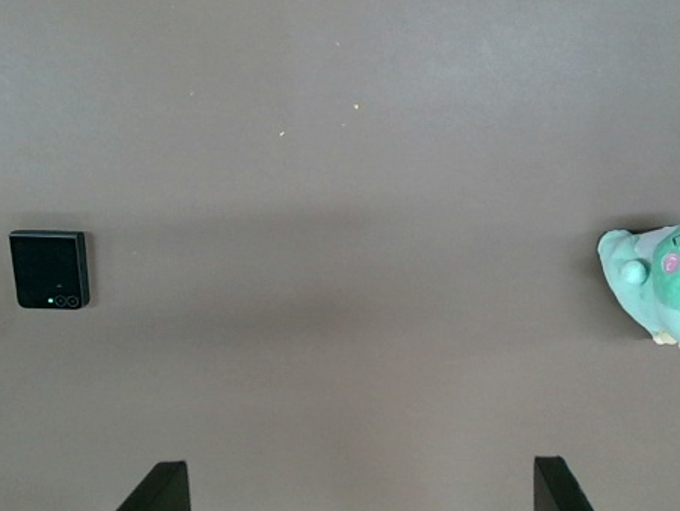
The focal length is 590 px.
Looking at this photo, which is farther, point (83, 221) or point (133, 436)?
point (133, 436)

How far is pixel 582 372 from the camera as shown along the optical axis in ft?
2.06

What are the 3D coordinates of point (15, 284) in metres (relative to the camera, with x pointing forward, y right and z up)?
(0.658, -0.343, -0.032)

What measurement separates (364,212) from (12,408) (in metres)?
0.47

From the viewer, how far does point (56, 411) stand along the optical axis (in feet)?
2.31

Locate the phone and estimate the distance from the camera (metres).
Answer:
(50, 268), 0.647 metres

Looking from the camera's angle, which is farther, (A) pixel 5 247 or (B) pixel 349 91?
(A) pixel 5 247

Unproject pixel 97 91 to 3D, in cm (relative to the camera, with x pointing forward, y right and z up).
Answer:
(61.6, -24.3, 16.6)

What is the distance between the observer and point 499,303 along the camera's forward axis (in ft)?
2.03

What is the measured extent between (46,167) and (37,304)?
0.485 ft

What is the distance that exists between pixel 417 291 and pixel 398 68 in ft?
0.76

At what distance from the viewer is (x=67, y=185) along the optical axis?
0.64 m

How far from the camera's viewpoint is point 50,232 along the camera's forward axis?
646 mm

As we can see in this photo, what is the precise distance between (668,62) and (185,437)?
0.66 meters

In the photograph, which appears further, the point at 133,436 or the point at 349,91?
the point at 133,436

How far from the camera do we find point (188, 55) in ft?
1.96

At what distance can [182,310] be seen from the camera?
660 mm

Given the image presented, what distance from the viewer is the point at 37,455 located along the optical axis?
28.41 inches
